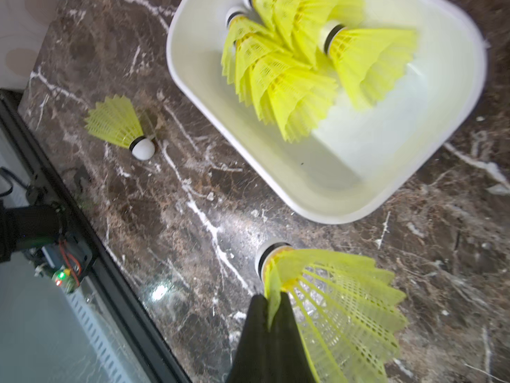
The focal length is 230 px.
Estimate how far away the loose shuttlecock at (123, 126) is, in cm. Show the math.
Physical size ≈ 5.2 cm
Edges: (114, 144), (134, 108)
Apparent size = √((134 − 114)² + (144 − 108)²) = 41 px
Distance = focal length × physical size / apparent size = 230 × 5.2 / 41 = 29.2 cm
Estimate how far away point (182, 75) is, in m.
0.231
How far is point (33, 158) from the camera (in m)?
0.437
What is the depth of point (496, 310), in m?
0.191
